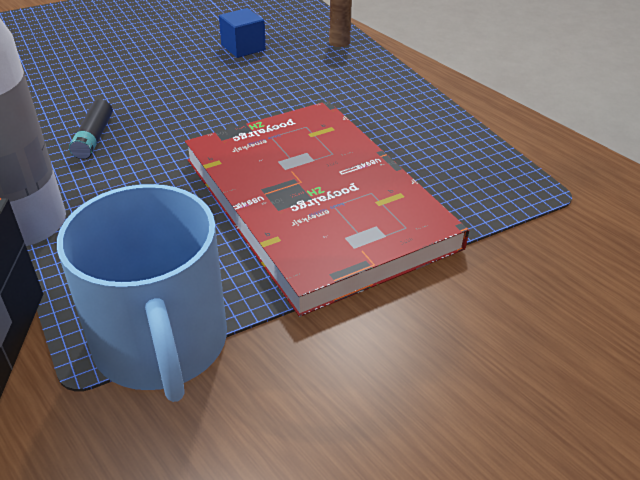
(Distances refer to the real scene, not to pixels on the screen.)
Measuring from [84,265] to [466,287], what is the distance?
24.4cm

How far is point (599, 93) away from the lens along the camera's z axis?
2.426 metres

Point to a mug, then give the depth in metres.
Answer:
(140, 251), 0.427 metres

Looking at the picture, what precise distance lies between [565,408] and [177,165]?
0.343 metres

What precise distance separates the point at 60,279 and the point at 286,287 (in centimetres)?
15.2

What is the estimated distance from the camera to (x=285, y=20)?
0.764m

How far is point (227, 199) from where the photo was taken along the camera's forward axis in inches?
19.49

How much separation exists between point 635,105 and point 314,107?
2117 mm

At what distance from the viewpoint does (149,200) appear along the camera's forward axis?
1.320 ft

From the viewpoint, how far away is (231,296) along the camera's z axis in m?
0.449

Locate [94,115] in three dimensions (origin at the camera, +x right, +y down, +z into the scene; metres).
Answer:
(-0.190, -0.105, 0.578)

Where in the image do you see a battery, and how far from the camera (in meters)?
[91, 129], 0.564 meters

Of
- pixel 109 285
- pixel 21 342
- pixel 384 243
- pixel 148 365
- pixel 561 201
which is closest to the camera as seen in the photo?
pixel 109 285

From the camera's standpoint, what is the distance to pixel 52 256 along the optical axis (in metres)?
0.475

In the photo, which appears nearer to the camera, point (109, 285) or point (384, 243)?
point (109, 285)

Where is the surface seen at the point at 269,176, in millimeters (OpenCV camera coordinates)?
(-38, -48, 515)

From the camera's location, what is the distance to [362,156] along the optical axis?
0.537m

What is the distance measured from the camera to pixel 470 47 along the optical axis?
2.678m

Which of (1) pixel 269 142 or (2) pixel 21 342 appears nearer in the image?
(2) pixel 21 342
